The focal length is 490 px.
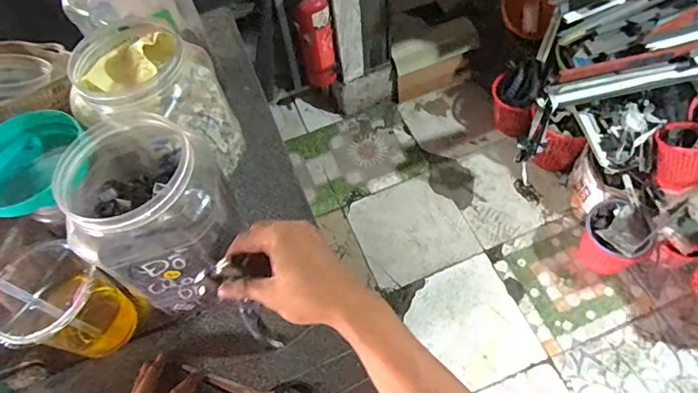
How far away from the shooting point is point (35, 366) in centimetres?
58.4

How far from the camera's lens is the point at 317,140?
210.8 centimetres

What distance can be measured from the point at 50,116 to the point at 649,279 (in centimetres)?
177.6

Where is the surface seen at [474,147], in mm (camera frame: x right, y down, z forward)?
(528, -208, 2020)

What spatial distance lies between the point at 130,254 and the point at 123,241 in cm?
2.0

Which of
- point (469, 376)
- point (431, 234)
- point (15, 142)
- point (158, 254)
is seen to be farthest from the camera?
point (431, 234)

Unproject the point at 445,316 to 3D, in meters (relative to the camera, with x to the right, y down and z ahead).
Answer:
(0.328, 0.407, 1.659)

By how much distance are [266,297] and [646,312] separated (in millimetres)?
1598

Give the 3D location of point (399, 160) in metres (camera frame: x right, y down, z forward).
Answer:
(0.213, -0.152, 2.044)

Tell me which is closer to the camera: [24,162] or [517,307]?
[24,162]

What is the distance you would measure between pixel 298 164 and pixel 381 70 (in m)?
0.535

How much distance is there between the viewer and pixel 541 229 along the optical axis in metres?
1.812

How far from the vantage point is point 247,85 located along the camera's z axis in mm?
866

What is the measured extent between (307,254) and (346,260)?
136.9cm

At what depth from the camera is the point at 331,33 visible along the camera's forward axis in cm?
181.8

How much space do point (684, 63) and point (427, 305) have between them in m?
1.106

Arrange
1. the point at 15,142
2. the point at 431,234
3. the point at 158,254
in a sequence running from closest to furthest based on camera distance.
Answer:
the point at 158,254 < the point at 15,142 < the point at 431,234

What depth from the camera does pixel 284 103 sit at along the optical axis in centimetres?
217.1

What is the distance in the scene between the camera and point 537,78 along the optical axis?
1.836 meters

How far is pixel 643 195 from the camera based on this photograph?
157.2cm

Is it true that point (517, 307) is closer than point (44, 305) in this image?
No

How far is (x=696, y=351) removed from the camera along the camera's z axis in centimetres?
154.8
